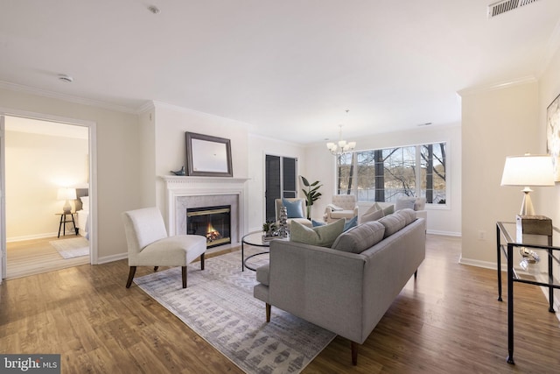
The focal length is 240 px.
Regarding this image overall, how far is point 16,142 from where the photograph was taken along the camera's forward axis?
5.04 meters

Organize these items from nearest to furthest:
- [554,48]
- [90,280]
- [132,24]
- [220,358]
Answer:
1. [220,358]
2. [132,24]
3. [554,48]
4. [90,280]

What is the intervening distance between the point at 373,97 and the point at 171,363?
3.93m

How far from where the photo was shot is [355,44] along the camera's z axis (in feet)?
7.36

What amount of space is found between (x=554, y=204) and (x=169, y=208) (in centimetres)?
469

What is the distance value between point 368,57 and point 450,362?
2694mm

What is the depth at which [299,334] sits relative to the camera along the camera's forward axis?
74.4 inches

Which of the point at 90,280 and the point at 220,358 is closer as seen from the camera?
the point at 220,358

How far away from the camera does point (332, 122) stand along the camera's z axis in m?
4.99

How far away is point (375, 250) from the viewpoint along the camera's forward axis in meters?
1.63

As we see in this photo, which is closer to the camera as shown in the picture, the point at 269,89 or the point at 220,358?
the point at 220,358

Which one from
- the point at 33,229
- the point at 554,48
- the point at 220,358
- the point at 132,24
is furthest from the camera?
the point at 33,229

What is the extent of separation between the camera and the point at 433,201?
223 inches

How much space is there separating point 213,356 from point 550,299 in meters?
3.00

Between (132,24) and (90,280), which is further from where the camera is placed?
(90,280)

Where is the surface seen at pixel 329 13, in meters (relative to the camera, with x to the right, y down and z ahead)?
(0.38, -1.35, 1.83)

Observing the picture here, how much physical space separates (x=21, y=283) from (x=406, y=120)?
22.1ft

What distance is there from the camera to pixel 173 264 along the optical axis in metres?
2.72

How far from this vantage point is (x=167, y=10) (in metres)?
1.80

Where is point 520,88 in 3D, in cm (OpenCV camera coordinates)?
(313, -129, 307)

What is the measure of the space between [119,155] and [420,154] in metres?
6.44

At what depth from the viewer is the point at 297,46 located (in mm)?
2273

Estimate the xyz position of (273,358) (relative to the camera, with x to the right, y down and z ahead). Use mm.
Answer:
(-45, 1180, 1623)
